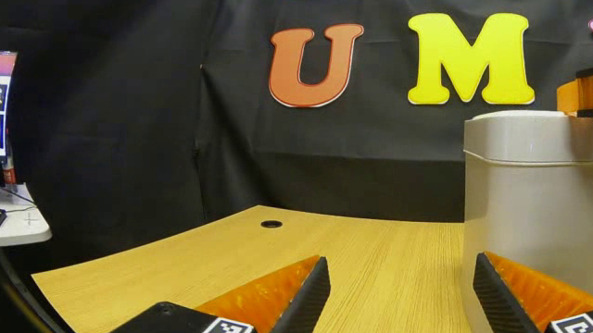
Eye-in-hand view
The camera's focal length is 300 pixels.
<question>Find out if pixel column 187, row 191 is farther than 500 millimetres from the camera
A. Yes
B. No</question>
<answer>A.</answer>
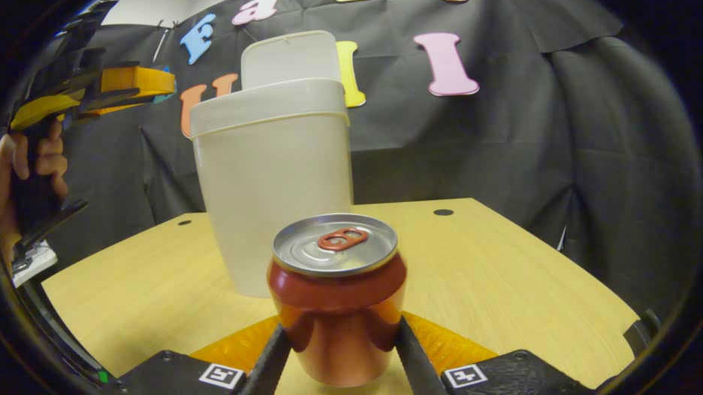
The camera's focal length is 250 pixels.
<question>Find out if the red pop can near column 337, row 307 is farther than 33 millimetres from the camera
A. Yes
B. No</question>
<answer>A.</answer>
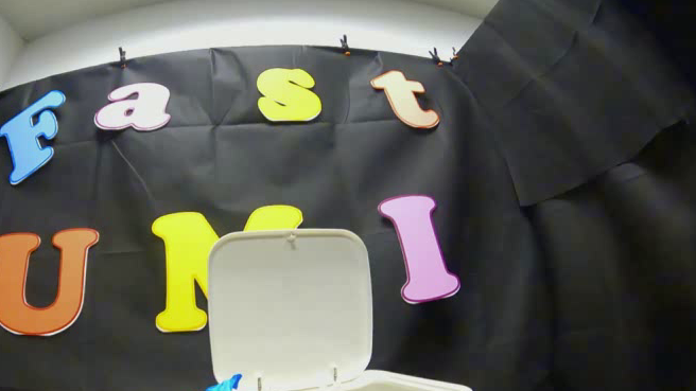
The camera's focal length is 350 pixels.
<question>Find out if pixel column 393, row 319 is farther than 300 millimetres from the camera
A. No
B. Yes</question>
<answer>B.</answer>
